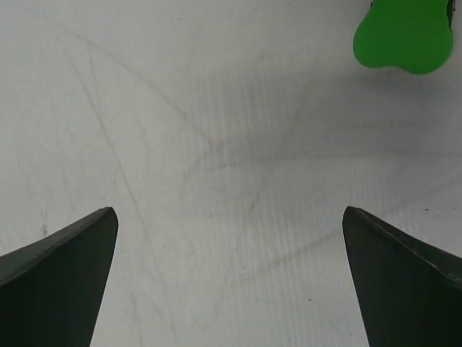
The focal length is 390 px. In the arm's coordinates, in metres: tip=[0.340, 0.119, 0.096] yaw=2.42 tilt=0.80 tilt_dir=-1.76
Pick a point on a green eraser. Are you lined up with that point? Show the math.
Green eraser: pixel (405, 32)
Spot straight below the gripper: (302, 173)
Error right in the image ≈ 0.051 m
Error up in the image ≈ 0.071 m
Image right, in the arm's axes = (cos(yaw), sin(yaw)) = (cos(2.42), sin(2.42)) = (-0.751, 0.661)
Image up, in the arm's axes = (-sin(yaw), cos(yaw)) = (-0.661, -0.751)
Move = error right × image right + error up × image up = 0.051 × (-0.751, 0.661) + 0.071 × (-0.661, -0.751) = (-0.085, -0.020) m
Goal = tip + move = (0.340, 0.119) + (-0.085, -0.020) = (0.255, 0.099) m
Length of the move = √((-0.085)² + (-0.020)²) = 0.087 m
Lined up (within 0.02 m)? 0.087 ≥ 0.02, so no
